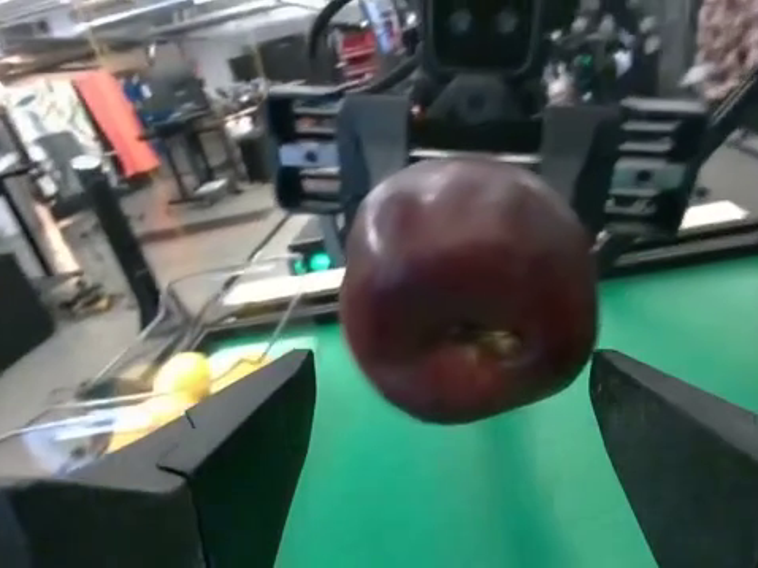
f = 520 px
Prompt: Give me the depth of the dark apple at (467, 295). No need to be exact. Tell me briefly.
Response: The dark apple at (467, 295) lies at roughly 10 cm from the camera.

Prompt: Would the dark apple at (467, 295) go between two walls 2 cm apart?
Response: no

